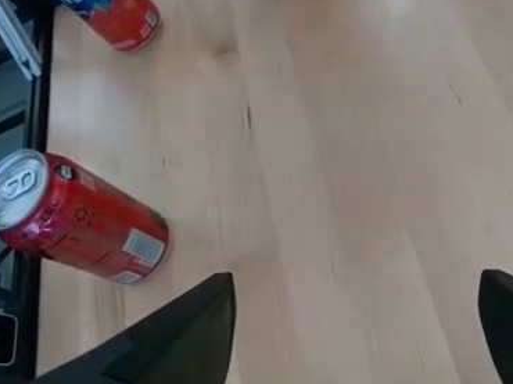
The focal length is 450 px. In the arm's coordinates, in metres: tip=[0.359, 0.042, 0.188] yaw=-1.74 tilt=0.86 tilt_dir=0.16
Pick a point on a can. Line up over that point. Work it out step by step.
Can: at (61, 216)
Spot straight below the gripper: (444, 380)
Gap right in the image ≈ -0.204 m
Gap up in the image ≈ 0.091 m
Image right, in the arm's axes = (cos(yaw), sin(yaw)) = (cos(-1.74), sin(-1.74)) = (-0.168, -0.986)
Image up, in the arm's axes = (-sin(yaw), cos(yaw)) = (0.986, -0.168)
Move = gap right × image right + gap up × image up = -0.204 × (-0.168, -0.986) + 0.091 × (0.986, -0.168) = (0.124, 0.186) m
Goal = tip + move = (0.359, 0.042) + (0.124, 0.186) = (0.483, 0.228) m
Length of the move = √(0.124² + 0.186²) = 0.224 m
Lined up before moving (within 0.02 m)? 0.224 ≥ 0.02, so no
